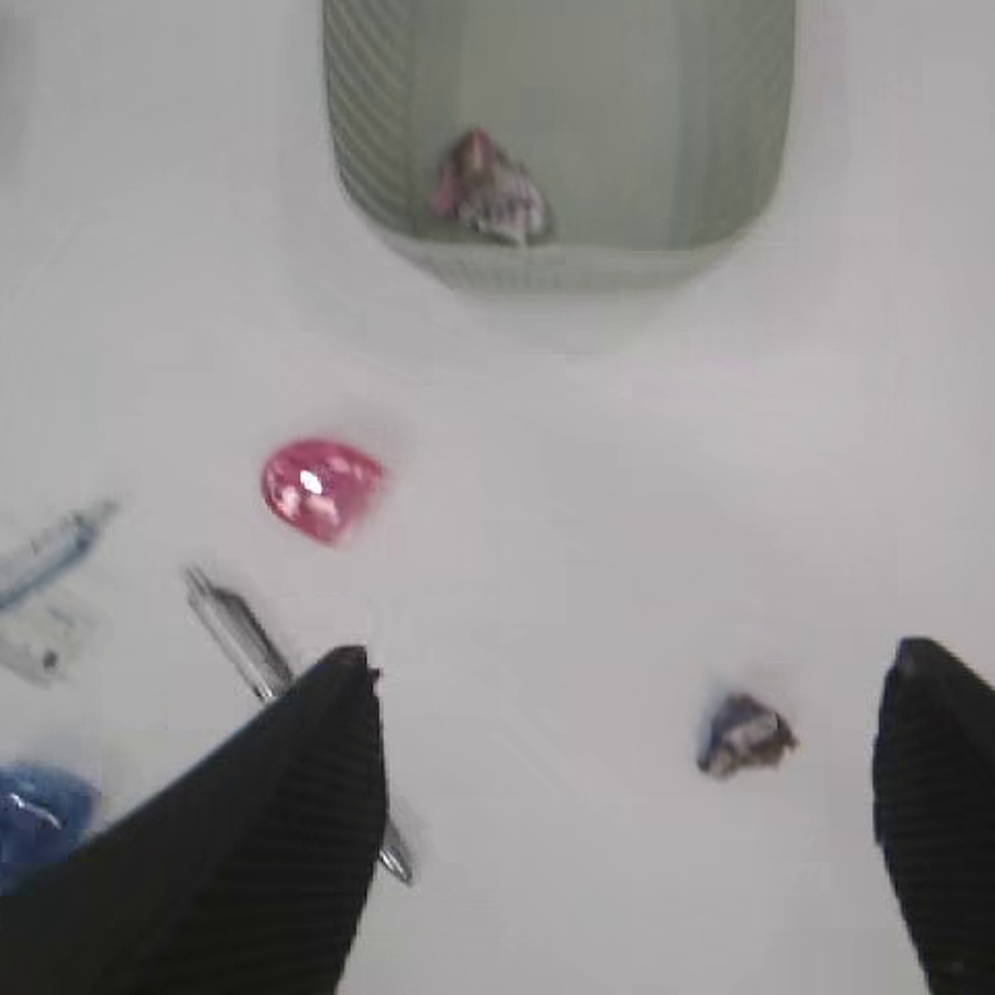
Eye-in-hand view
am I lined up on the grey-green perforated basket at [405, 125] to within 4.1 centimetres
Yes or no? no
am I lined up on the crumpled scrap at [492, 187] to within 2.8 centimetres
Yes or no? no
What's the distance from my viewpoint to the crumpled scrap at [492, 187]? It's 40.9 centimetres away.
Looking at this photo, what's the depth of the grey-green perforated basket at [405, 125]? Estimated at 41.2 centimetres.
